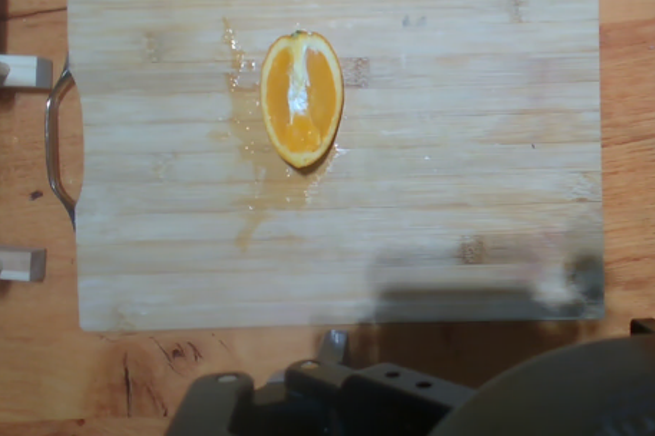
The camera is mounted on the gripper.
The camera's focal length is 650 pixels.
1. Can you tell how far the orange near [301, 91] is from the camera?
1: 374 millimetres
2: 174 millimetres
1
2. How long is the orange near [301, 91] in reality?
1: 78 millimetres
2: 40 millimetres
1
3. Can I get the width of the orange near [301, 91]?
1: 49 millimetres
2: 25 millimetres
3: 13 millimetres
4: 94 millimetres
1
